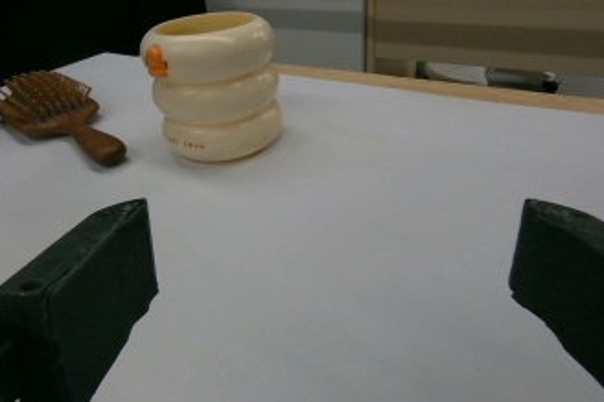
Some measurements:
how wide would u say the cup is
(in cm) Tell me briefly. The breadth of the cup is about 9.4 centimeters.
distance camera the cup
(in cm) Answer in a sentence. In camera coordinates, the cup has a depth of 28.9 centimeters.
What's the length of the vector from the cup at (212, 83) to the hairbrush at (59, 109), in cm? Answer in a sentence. The cup and the hairbrush sit about 20.7 centimeters from each other.
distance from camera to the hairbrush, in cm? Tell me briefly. The hairbrush appears at a camera distance of 39.8 centimeters.
